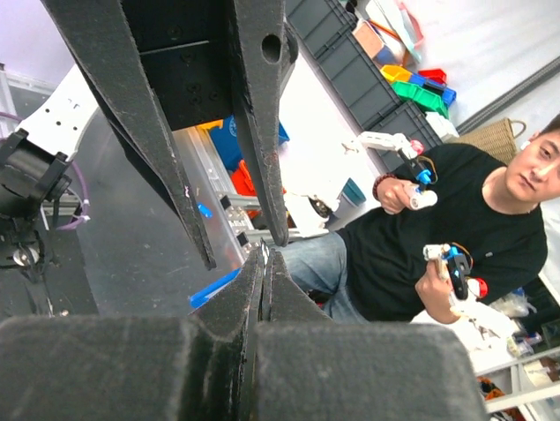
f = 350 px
i need the depth for the surface at (258, 90)
A rough figure will do. Tell me briefly.
Close to 13 cm.
Which one is closer up, the surface at (84, 67) or the surface at (381, 228)? Tell me briefly.
Pretty sure it's the surface at (84, 67).
Which of these is closer to the viewer: the surface at (390, 259) or the surface at (182, 379)? Tell me briefly.
the surface at (182, 379)
Checking: how far is the surface at (486, 72) from my camera right now? A rough figure will do. Tell me briefly.
The surface at (486, 72) sits about 208 cm away.
For this image, is the surface at (547, 61) less than 300 cm away from the camera?
yep
